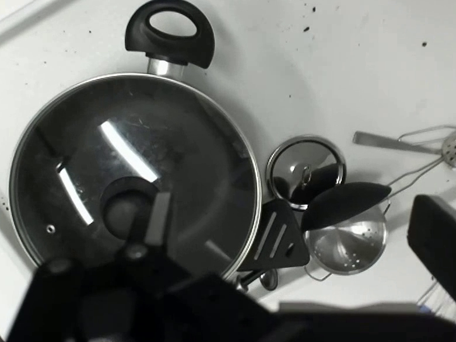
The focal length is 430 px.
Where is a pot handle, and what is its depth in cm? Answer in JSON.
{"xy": [183, 50], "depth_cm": 39.8}
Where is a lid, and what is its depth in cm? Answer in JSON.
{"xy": [133, 138], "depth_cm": 43.2}
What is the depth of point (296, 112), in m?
0.529
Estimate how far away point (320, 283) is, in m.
0.589
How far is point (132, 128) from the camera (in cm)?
43.0
